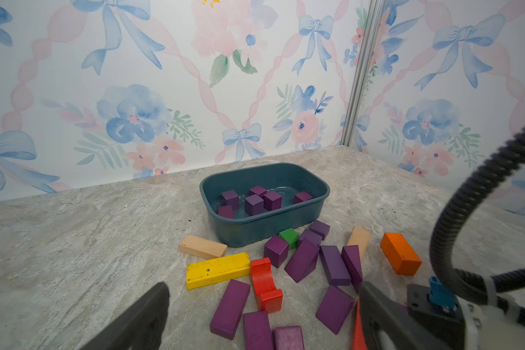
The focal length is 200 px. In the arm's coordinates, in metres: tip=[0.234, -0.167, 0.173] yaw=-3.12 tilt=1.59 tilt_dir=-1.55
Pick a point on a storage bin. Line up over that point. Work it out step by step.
Storage bin: pixel (261, 230)
Where the gripper would land: below the image
Offset right in the image ~ 0.001 m
Offset up in the image ~ 0.197 m
Image right, in the arm's axes = (cos(yaw), sin(yaw)) = (cos(-3.12), sin(-3.12)) = (-1.000, -0.022)
Image up, in the arm's axes = (-sin(yaw), cos(yaw)) = (0.022, -1.000)
Move = offset right * image right + offset up * image up = 0.001 * (-1.000, -0.022) + 0.197 * (0.022, -1.000) = (0.003, -0.197) m
Target = tip + move = (0.234, -0.167) + (0.003, -0.197) = (0.237, -0.364) m
Distance to move = sqrt(0.003**2 + (-0.197)**2) = 0.197 m
Already lined up (within 0.02 m)? 0.197 >= 0.02, so no
